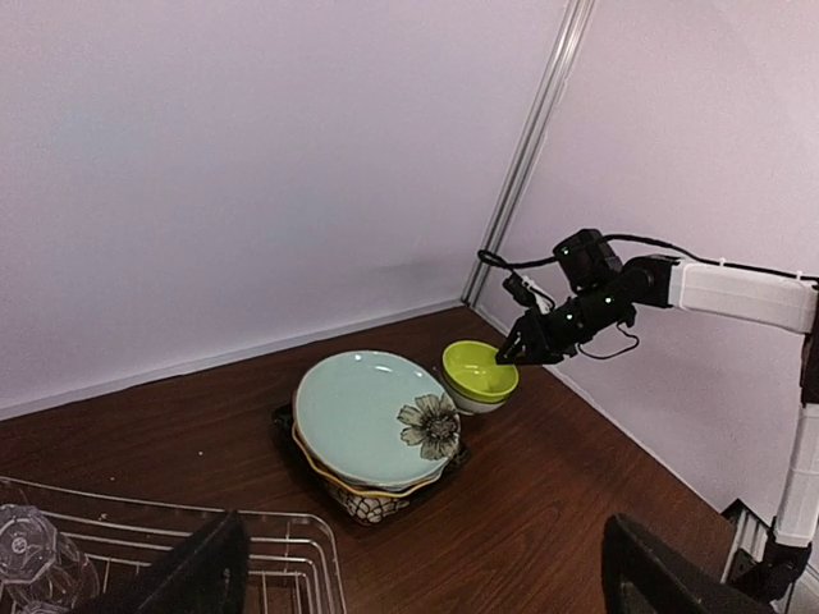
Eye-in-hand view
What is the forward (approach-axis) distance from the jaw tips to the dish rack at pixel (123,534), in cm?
14.1 cm.
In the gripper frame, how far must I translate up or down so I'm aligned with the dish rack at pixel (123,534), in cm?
Down by 24.0 cm.
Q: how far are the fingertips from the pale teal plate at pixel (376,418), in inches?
16.3 in.
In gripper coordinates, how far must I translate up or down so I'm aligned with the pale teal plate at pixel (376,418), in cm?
Down by 22.4 cm.
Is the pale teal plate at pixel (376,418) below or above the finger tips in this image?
Above.
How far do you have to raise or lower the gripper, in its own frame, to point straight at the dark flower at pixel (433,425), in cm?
Down by 23.8 cm.
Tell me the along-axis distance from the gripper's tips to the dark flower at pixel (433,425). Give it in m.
0.350 m.
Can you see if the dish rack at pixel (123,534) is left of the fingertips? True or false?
True.
